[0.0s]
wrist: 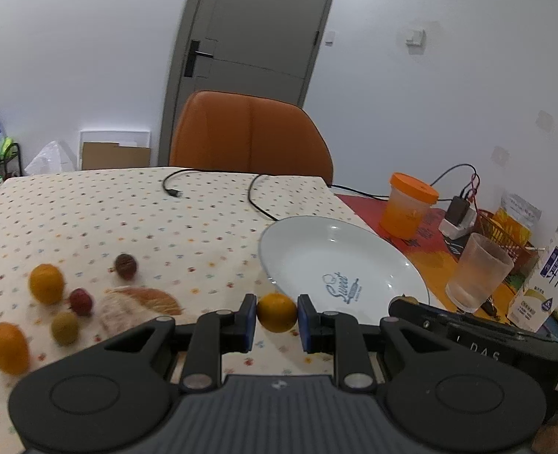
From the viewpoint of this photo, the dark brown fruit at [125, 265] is two hundred thirty-seven millimetres away.
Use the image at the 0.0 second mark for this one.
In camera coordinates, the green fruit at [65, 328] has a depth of one hundred fifty-five millimetres.
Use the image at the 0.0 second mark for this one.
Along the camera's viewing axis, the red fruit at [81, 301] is one hundred eighty-three millimetres out.
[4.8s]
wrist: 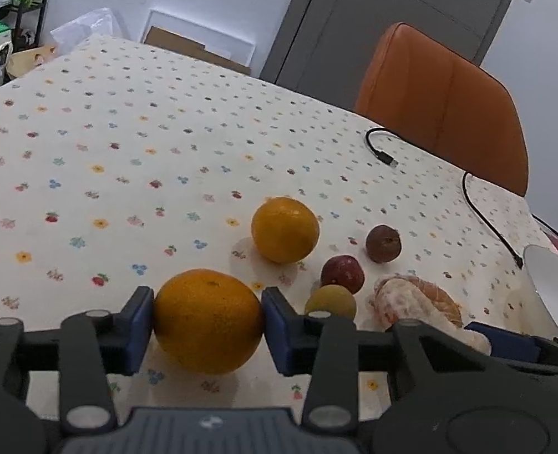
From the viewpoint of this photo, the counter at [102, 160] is two hundred forty-two millimetres away.
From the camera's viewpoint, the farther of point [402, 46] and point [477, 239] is point [402, 46].
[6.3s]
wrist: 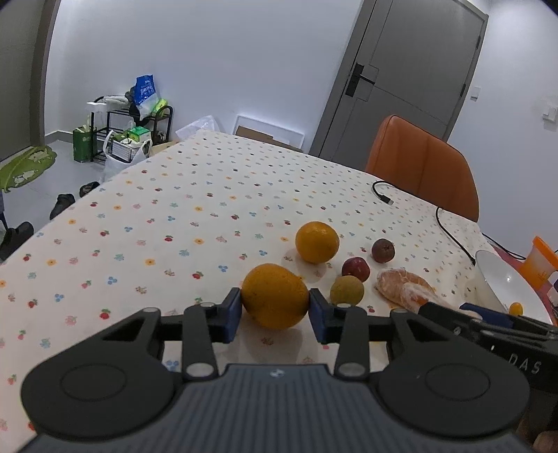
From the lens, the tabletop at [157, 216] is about two hundred nineteen millimetres away.
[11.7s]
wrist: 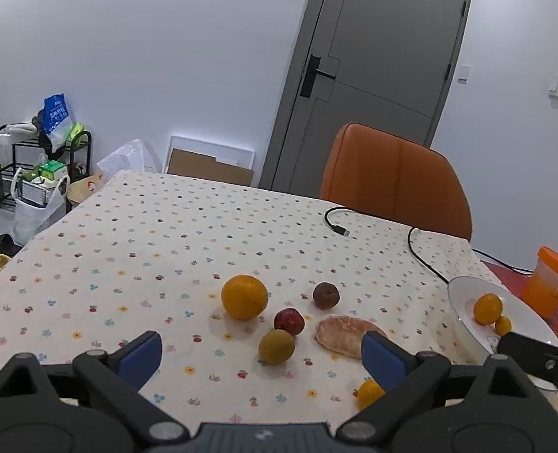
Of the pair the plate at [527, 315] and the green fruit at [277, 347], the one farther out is the plate.
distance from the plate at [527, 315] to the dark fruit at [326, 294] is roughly three hundred seventeen millimetres
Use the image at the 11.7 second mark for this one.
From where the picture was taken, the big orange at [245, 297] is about two hundred fifty-seven millimetres away.
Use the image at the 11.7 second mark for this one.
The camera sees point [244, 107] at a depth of one thousand six hundred thirty-four millimetres.
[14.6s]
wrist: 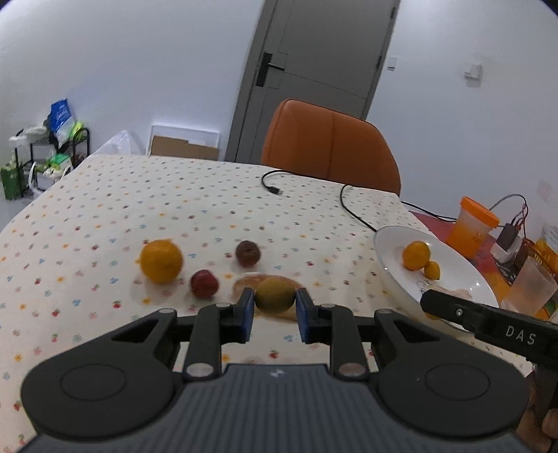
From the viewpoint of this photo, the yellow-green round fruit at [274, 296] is one hundred thirty-six millimetres away.
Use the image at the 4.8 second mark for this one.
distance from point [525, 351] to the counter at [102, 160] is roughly two hundred ninety-four millimetres
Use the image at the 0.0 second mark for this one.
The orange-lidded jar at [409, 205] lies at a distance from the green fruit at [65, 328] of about five hundred twenty-two millimetres.
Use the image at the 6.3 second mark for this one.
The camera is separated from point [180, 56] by one thousand three hundred sixty-one millimetres.
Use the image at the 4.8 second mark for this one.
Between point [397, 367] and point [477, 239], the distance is three hundred sixty-six millimetres.
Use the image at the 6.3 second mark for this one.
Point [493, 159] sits nine hundred eighty-seven millimetres from the camera.
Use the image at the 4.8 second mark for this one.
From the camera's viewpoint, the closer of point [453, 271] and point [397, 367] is point [397, 367].
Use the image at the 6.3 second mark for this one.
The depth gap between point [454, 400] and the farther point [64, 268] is ninety-nine millimetres.
